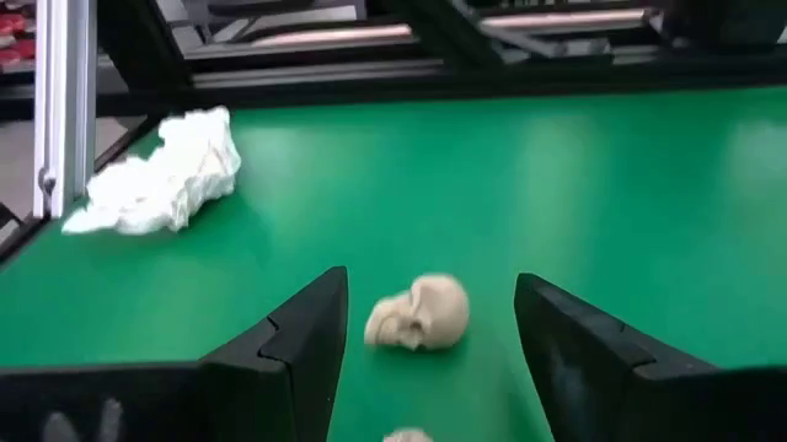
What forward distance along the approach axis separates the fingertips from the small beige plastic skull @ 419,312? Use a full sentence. The axial distance from the jaws to the small beige plastic skull @ 419,312 is 0.010m.
